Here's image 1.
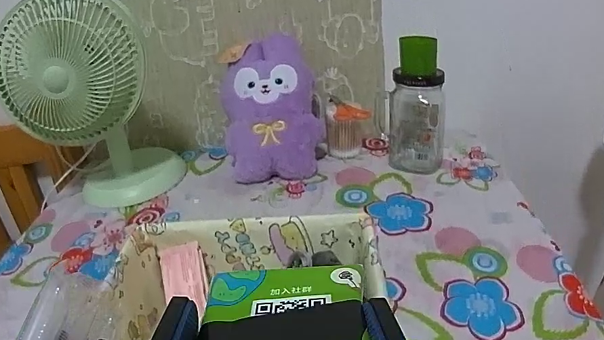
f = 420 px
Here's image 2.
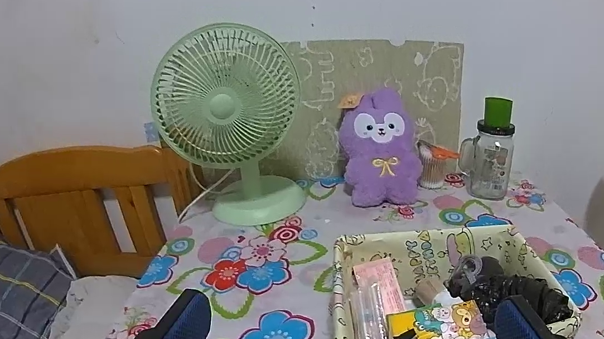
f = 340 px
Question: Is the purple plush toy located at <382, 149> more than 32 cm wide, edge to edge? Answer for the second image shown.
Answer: no

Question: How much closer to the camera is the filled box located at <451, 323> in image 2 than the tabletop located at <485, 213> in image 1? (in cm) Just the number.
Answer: 21.9

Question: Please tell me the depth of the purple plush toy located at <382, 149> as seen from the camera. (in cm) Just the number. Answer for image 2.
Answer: 59.2

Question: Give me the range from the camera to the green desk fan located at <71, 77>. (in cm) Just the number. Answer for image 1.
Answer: 44.2

